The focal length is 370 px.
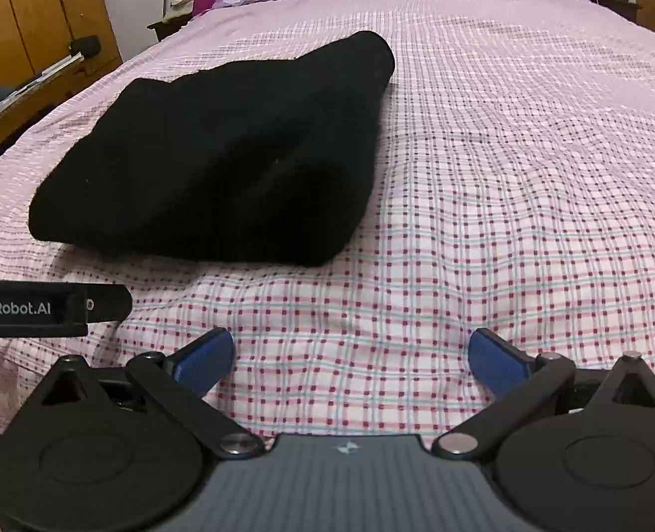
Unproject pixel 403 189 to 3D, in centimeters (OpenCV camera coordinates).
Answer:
(3.7, -3.7, 17.7)

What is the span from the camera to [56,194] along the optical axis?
0.156m

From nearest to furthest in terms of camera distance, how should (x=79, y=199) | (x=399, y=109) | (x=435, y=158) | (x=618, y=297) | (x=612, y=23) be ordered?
(x=618, y=297), (x=79, y=199), (x=435, y=158), (x=399, y=109), (x=612, y=23)

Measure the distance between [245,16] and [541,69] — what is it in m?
1.031

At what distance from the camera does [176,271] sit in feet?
0.542

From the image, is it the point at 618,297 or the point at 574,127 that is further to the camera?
the point at 574,127

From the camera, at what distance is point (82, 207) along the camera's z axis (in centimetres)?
15.2

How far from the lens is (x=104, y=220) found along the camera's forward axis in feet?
0.484

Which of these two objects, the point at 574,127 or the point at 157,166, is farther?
the point at 574,127

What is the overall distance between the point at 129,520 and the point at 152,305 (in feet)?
0.422

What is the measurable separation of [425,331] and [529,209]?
3.26 inches

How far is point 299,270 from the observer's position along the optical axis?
0.152 metres

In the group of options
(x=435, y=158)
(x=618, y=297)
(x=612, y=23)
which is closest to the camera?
(x=618, y=297)

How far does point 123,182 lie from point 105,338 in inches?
2.89

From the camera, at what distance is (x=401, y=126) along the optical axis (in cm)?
23.9

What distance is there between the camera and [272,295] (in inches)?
5.74

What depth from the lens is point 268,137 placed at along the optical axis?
5.14 inches

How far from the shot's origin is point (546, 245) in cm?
14.7

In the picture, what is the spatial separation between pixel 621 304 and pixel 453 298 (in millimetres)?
80

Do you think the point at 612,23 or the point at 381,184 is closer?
the point at 381,184

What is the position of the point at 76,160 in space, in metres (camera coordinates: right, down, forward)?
(-0.136, -0.054, 0.161)

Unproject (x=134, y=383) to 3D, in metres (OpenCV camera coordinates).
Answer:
(-0.046, 0.028, 0.076)

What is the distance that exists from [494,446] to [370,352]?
0.259 feet
